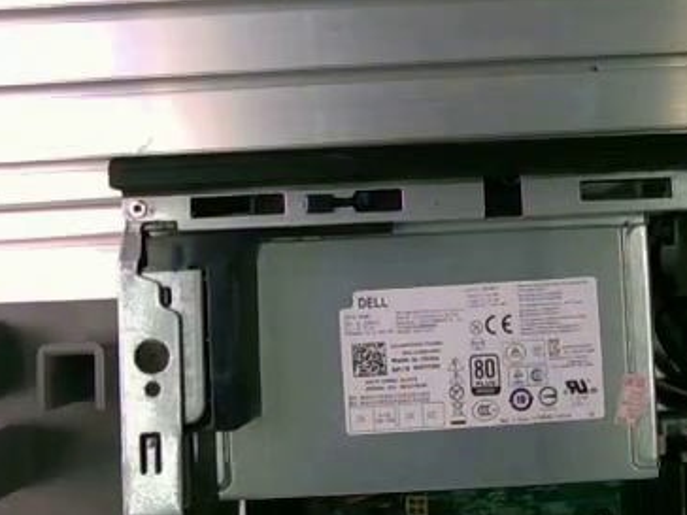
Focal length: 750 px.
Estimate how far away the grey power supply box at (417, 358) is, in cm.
22.3
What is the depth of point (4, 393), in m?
0.367
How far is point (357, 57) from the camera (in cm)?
38.4
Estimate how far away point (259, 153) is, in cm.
21.2
